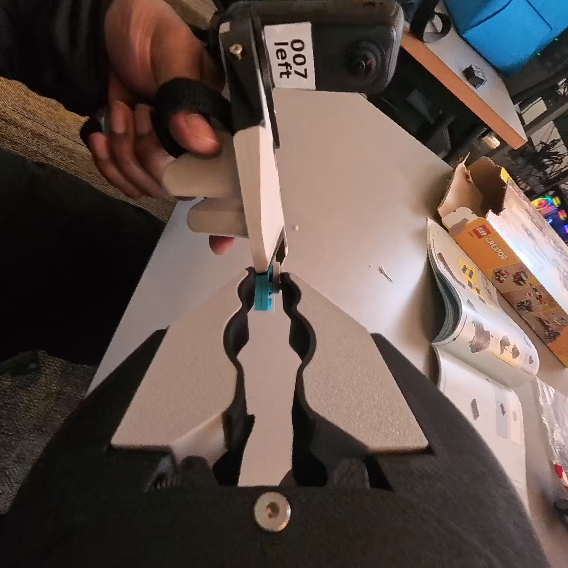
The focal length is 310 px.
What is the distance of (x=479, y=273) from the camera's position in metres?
0.43

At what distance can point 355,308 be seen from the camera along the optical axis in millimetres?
279

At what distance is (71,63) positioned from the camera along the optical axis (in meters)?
0.18

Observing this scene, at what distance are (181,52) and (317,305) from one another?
0.15 m

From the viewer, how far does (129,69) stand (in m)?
0.17

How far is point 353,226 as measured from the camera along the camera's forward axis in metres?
0.33

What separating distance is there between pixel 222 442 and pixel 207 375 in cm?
1.7

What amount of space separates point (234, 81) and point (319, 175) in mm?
199

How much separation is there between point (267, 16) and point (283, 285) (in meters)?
0.17

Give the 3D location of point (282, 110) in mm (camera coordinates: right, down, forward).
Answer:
(-2, -190, 352)

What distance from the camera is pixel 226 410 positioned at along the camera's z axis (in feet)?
0.23

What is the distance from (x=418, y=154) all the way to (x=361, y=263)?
0.28m

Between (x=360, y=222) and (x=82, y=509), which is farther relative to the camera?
(x=360, y=222)

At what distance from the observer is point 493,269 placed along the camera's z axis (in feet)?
1.41

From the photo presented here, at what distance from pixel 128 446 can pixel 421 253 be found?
381mm

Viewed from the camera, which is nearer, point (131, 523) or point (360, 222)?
point (131, 523)

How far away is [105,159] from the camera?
18.7 centimetres

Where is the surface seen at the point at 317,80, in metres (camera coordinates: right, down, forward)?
(0.022, -0.136, 0.216)

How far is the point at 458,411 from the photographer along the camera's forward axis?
7.3 centimetres

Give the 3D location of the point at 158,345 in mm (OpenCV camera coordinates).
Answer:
(-37, 18, 87)
